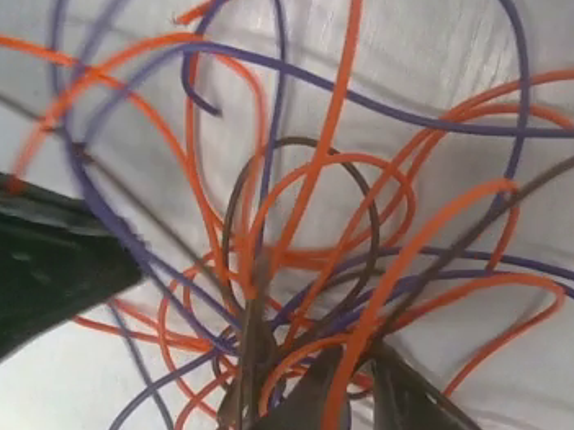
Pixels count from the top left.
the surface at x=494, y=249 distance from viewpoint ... 15.3 centimeters
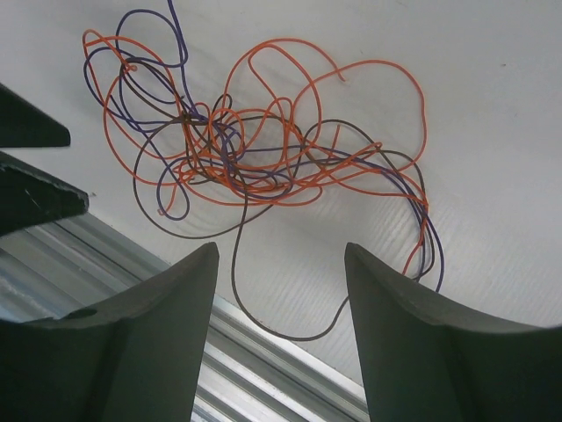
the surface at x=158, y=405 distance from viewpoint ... 8.4 centimeters
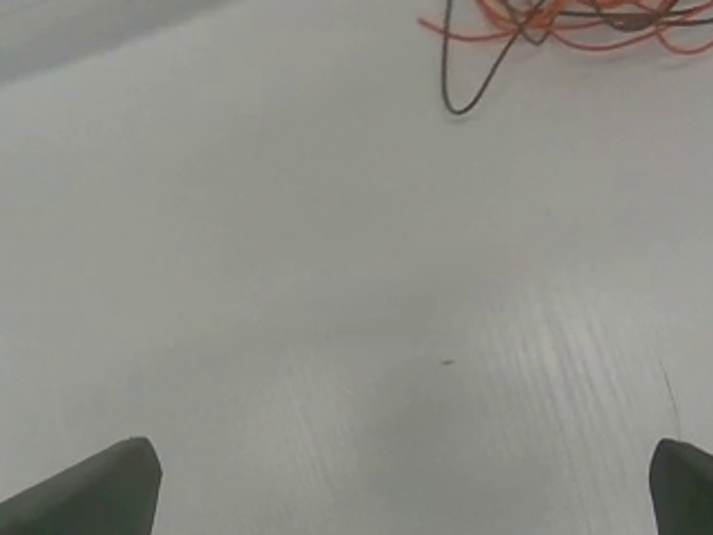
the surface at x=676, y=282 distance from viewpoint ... 37.2 centimeters
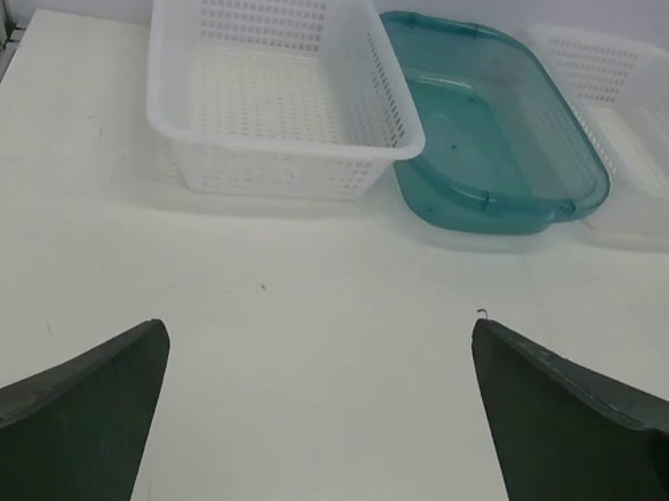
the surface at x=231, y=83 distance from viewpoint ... 68.2 centimeters
